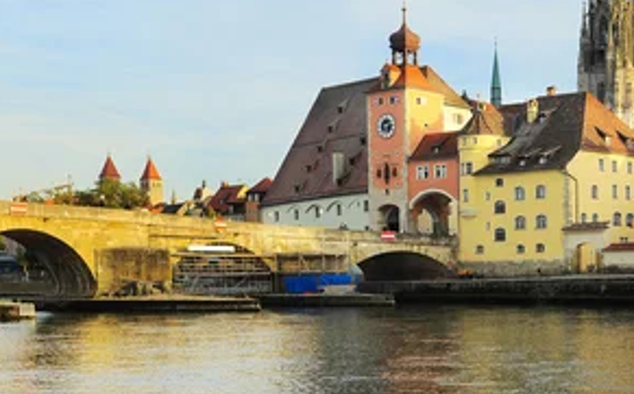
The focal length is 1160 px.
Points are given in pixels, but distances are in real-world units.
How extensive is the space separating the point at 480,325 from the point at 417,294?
93.9 ft

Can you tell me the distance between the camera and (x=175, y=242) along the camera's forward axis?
7217cm

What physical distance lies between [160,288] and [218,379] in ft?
130

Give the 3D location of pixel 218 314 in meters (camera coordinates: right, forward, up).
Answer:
(-5.22, 61.84, -6.27)

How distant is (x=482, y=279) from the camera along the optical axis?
79853 millimetres

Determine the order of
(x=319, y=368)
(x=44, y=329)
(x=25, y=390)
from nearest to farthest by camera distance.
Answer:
(x=25, y=390), (x=319, y=368), (x=44, y=329)

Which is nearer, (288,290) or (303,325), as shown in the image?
(303,325)

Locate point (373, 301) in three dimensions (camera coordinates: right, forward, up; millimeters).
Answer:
(3591, 73348, -6624)

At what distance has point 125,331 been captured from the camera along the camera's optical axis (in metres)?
46.9

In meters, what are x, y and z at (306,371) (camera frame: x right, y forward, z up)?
(-0.28, 30.55, -4.59)

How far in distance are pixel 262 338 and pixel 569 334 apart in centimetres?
1164

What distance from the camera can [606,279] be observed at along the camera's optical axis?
6969cm

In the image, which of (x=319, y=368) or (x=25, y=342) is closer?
(x=319, y=368)

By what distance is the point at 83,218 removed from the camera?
65523mm

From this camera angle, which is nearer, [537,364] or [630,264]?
[537,364]

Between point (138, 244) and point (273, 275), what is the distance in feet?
41.5

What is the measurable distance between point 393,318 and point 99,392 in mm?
31995

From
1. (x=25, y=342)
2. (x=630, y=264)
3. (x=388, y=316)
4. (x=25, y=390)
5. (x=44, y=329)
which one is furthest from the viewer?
(x=630, y=264)

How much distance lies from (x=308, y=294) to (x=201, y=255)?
28.2 ft

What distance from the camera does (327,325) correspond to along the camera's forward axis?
51.2m

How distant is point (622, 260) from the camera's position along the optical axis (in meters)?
77.6

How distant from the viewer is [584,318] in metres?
54.5

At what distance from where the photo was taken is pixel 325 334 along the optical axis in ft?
148
